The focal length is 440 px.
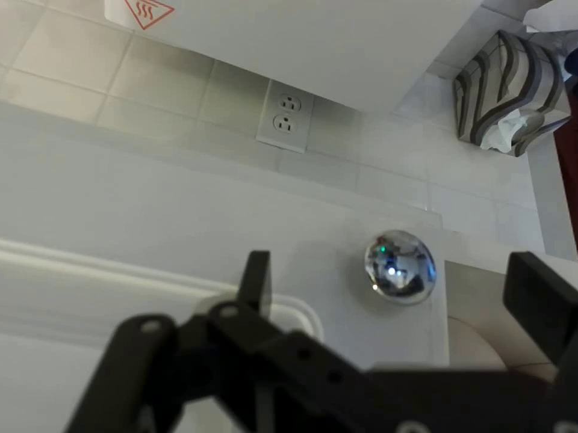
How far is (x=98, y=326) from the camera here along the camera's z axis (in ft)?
0.518

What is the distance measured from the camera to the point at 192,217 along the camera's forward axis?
0.183 metres

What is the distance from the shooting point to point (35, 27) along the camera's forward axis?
591 millimetres

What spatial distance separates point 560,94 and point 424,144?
0.200m

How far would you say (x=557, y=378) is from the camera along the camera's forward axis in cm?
8.0

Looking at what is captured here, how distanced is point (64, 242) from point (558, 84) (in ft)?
2.249

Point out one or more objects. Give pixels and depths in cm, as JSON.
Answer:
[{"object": "round chrome knob", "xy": [400, 267], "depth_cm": 18.4}]

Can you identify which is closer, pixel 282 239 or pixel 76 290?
pixel 76 290

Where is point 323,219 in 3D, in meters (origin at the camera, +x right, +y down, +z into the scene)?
(0.015, 0.002, 0.199)

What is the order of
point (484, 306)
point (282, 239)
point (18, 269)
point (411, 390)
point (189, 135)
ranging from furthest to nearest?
1. point (189, 135)
2. point (484, 306)
3. point (282, 239)
4. point (18, 269)
5. point (411, 390)

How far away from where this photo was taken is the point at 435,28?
445 mm

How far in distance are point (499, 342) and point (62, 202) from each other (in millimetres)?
302

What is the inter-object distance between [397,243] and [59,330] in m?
0.132

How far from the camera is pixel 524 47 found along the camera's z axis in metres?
0.646

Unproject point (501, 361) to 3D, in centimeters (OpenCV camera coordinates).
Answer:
(16.0, 10.9, 32.6)

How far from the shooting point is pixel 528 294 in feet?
0.464

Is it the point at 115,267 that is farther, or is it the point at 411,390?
the point at 115,267

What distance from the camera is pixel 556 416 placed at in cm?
7.0
